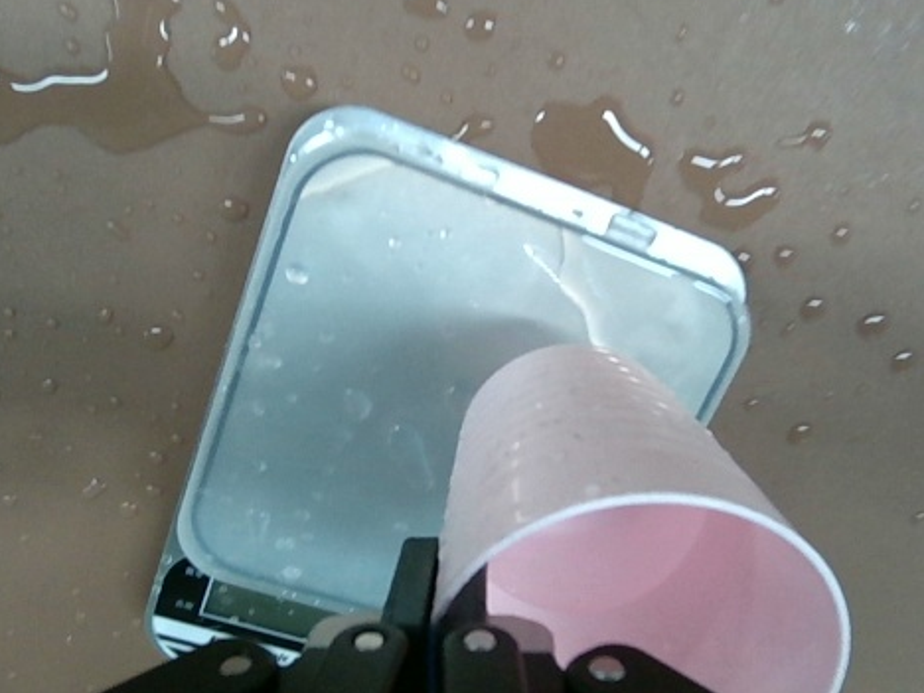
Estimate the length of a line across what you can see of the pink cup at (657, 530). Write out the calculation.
Physical size ≈ 8.0 cm
Opposite edges: (455, 466), (839, 588)
Size in pixels = √((839 - 455)² + (588 - 466)²) = 403 px
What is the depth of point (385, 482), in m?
0.231
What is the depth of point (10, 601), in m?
0.279
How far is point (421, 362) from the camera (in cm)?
21.9
